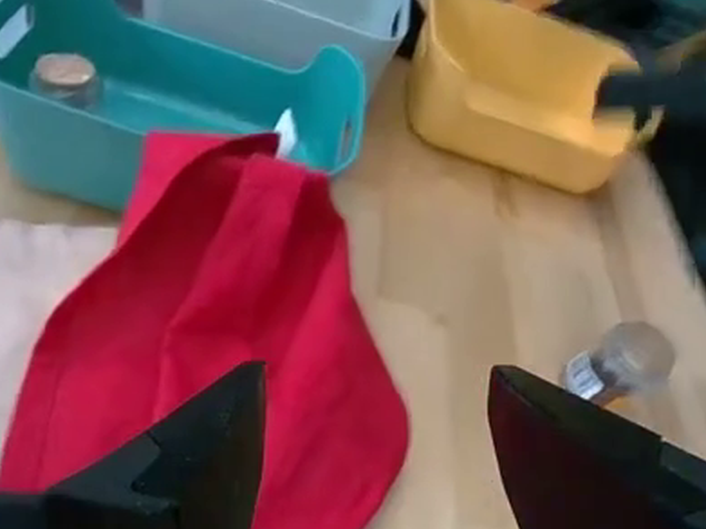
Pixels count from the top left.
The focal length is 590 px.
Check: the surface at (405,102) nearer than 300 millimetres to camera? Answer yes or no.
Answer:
No.
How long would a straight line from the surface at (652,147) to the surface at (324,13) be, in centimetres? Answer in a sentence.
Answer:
Going straight from the surface at (652,147) to the surface at (324,13) covers 36.0 centimetres.
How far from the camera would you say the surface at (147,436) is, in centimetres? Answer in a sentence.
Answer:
The depth of the surface at (147,436) is 7.2 centimetres.
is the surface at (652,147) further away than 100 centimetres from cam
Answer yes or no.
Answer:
No.
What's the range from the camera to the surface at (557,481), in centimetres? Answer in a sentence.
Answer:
From the lens, the surface at (557,481) is about 8.2 centimetres away.
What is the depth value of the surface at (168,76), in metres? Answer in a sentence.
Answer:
The estimated depth of the surface at (168,76) from the camera is 0.405 metres.
